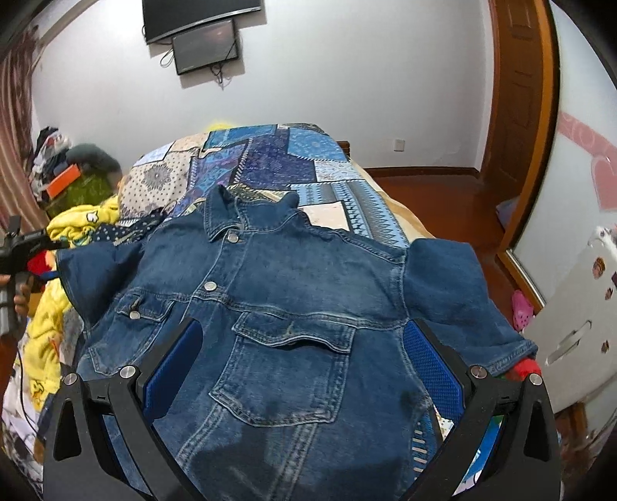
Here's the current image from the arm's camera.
What's the depth of the patchwork blanket seen at (x=270, y=158) in this frame, in meters? Return JSON. -> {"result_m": 0.630}
the blue denim jacket seen at (x=278, y=316) or point (x=230, y=141) nearer to camera
Return JSON. -> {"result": "blue denim jacket seen at (x=278, y=316)"}
From the camera's point of view, which is nearer: point (x=138, y=90) or point (x=180, y=149)? Return JSON. -> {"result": "point (x=180, y=149)"}
For my depth test, please say which of point (x=162, y=116) and point (x=298, y=330) is the farther object. Return JSON. -> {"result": "point (x=162, y=116)"}
Camera distance of point (x=305, y=80), in meters? Return JSON. -> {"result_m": 1.194}
Could you work out the distance between point (x=298, y=330) and the blue denim jacket seen at (x=278, y=316), in meters? Return JSON. -> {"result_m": 0.036}
i need the depth for point (x=238, y=427)
In meters, please. Return JSON. -> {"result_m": 0.132}
